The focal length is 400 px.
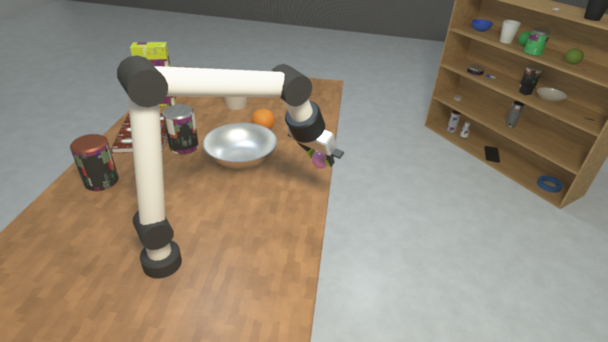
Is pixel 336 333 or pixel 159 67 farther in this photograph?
pixel 336 333

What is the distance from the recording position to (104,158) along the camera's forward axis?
857 millimetres

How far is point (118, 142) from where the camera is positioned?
3.382ft

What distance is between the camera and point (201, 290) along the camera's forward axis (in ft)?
2.257

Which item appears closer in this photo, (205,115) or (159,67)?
(159,67)

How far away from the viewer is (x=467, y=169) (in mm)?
2132

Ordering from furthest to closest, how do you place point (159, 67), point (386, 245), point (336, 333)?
point (386, 245)
point (336, 333)
point (159, 67)

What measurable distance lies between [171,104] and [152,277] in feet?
2.215

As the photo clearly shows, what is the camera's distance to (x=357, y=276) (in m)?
1.526

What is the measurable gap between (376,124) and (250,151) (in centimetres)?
159.1

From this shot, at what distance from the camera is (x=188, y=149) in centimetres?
101.1

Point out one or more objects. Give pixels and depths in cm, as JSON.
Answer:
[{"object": "ball", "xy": [319, 160], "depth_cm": 80.5}, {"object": "bowl", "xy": [239, 144], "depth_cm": 105.4}, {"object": "can", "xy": [180, 129], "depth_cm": 97.1}]

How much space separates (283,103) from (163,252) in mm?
707

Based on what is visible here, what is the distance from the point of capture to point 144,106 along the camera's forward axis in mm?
528

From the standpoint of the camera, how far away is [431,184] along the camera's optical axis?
2014 millimetres

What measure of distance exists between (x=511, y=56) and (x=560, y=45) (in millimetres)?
250

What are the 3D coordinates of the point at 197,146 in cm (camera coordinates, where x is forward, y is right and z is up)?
(103.3, -27.8, 6.4)

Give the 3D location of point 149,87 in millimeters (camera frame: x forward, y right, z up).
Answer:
(519, -202, 109)
